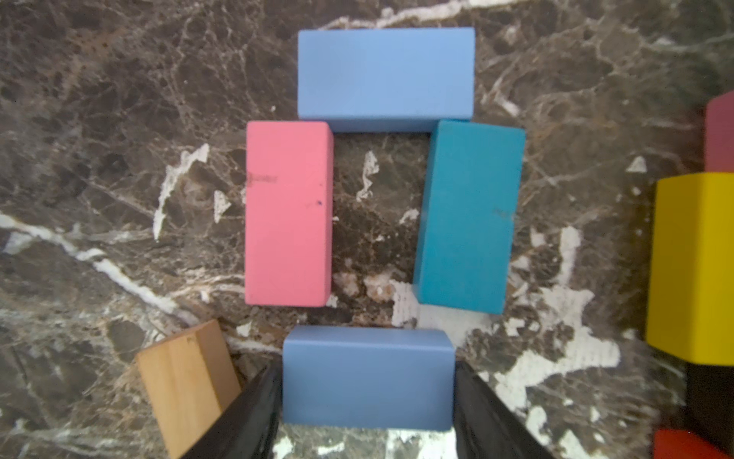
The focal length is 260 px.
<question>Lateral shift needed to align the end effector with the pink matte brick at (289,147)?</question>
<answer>0.027 m to the left</answer>
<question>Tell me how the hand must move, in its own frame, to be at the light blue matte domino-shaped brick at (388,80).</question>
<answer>0.007 m to the right / 0.091 m up / 0.037 m forward</answer>
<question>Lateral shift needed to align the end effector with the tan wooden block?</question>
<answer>0.065 m to the left</answer>
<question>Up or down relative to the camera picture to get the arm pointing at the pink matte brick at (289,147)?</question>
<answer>up</answer>
